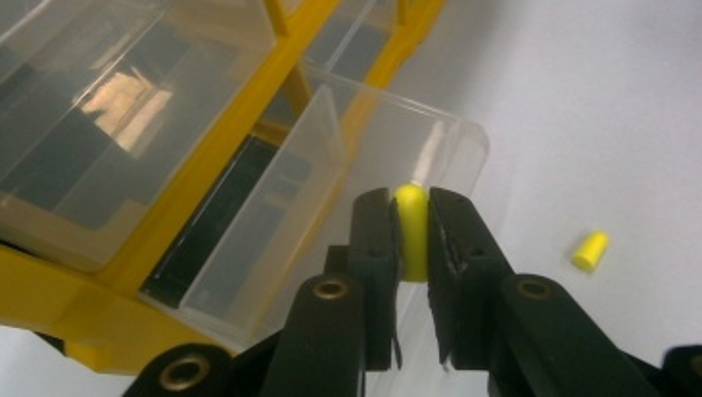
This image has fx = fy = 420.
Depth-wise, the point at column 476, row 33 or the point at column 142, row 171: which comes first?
the point at column 142, row 171

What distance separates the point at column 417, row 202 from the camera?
0.092 meters

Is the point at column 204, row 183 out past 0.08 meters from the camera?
yes

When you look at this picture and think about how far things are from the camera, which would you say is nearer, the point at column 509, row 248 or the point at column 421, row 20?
the point at column 509, row 248

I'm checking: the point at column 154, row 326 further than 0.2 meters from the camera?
no

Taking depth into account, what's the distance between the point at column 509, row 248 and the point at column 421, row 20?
0.178 meters

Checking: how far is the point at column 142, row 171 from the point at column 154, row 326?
0.057 meters

